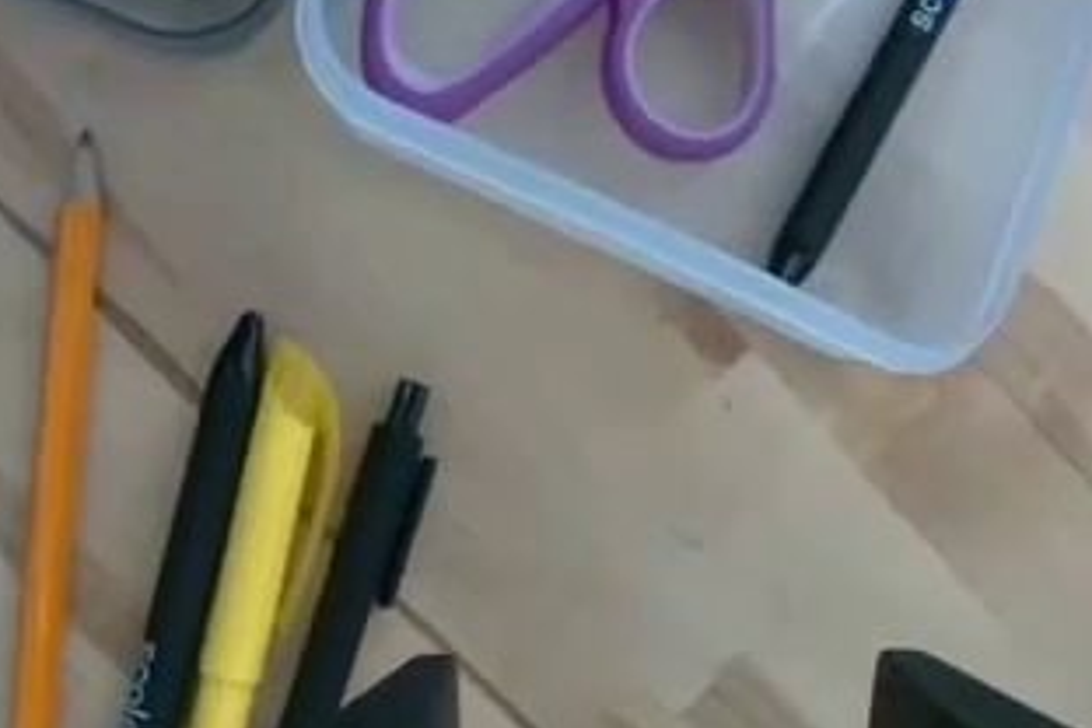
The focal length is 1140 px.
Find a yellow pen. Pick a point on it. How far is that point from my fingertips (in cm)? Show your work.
Where the fingertips would meet: at (698, 720), depth ≈ 10.9 cm
Yellow pen: at (260, 600), depth ≈ 20.9 cm
Forward = object depth - fingertip depth = 20.9 - 10.9 = 10.0 cm
Right of the fingertips ≈ -7.0 cm
Down from the fingertips ≈ -0.5 cm
Total distance = √(forward² + right² + down²) = √(10.0² + (-7.0)² + (-0.5)²) = 12.2 cm
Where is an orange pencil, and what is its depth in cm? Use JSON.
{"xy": [50, 526], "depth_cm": 20.7}
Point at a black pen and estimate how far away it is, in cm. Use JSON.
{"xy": [890, 85], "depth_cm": 22.7}
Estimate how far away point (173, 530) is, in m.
0.21
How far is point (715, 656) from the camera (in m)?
0.24
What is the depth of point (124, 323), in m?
0.21
